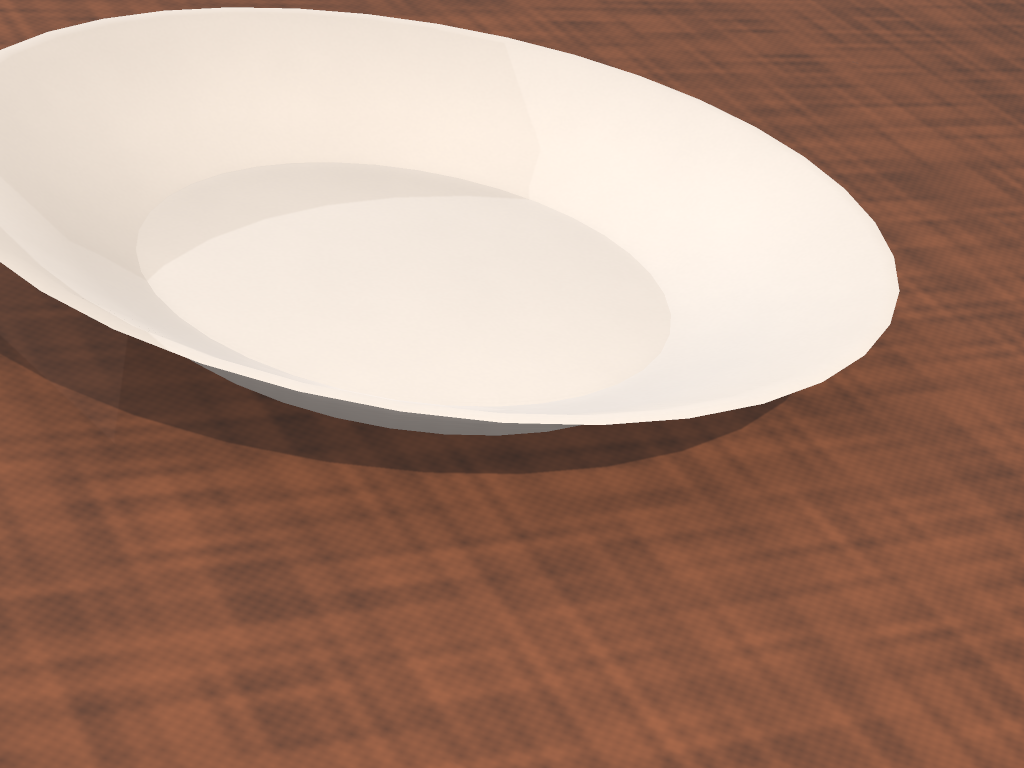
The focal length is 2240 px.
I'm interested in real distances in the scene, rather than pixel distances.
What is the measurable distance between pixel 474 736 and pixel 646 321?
13.6cm

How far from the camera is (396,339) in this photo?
1.317ft

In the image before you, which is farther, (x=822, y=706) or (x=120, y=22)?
(x=120, y=22)

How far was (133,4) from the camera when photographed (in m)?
0.544

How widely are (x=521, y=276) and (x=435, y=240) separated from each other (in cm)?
2.0

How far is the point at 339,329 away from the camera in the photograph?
0.401m

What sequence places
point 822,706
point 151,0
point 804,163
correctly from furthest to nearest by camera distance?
point 151,0
point 804,163
point 822,706

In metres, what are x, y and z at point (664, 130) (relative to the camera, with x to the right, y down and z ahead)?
(0.033, -0.054, 0.478)

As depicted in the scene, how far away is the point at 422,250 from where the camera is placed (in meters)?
0.437

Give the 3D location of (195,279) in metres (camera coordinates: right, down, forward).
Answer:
(-0.058, -0.019, 0.409)

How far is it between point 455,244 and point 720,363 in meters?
0.068

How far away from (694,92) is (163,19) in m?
0.147

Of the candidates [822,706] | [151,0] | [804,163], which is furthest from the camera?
[151,0]

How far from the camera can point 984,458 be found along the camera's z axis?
40.9 cm

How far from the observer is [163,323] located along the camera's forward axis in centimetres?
38.3

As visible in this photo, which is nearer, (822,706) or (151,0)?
(822,706)

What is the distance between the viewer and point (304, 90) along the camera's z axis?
0.478 m

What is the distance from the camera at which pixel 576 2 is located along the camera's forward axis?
1.988ft

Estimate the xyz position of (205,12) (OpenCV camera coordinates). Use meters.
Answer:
(-0.066, -0.080, 0.479)

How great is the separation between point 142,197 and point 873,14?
0.283 metres

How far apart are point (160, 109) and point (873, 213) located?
6.41 inches

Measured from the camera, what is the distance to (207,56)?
1.547 ft
